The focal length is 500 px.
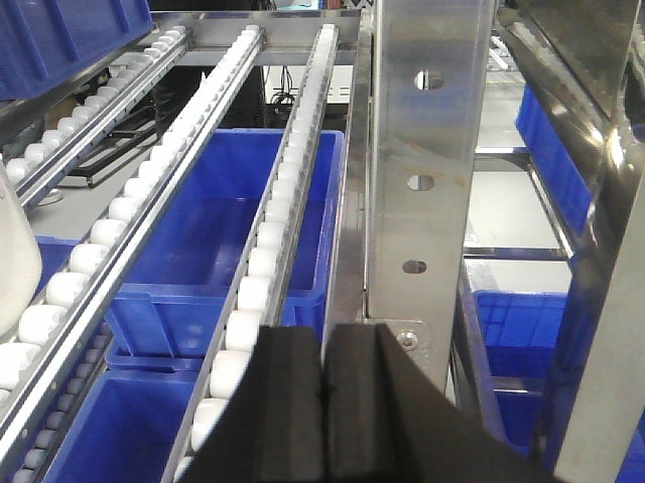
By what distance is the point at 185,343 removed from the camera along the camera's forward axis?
2.511ft

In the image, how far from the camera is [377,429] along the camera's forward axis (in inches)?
3.29

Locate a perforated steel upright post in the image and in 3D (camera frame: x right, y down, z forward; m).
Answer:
[418,181], at (0.048, -0.022, 0.253)

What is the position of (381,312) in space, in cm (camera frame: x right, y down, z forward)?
(3.4, 5.2, 29.8)

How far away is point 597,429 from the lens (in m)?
0.290

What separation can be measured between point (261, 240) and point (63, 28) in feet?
1.349

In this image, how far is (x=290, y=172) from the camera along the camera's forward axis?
0.500m

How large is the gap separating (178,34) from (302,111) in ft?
1.389

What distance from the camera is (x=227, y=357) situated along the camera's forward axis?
30.4 centimetres

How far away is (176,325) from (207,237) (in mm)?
311

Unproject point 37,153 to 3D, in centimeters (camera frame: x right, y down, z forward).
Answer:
(-33.1, -8.3, 58.0)

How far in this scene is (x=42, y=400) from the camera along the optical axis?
30.4 centimetres

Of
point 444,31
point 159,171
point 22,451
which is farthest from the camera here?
point 159,171

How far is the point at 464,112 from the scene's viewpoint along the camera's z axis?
234mm

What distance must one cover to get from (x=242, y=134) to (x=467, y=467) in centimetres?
104.5

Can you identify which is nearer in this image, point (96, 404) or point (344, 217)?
point (344, 217)

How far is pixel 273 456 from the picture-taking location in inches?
2.90

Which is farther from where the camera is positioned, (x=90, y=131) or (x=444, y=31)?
(x=90, y=131)
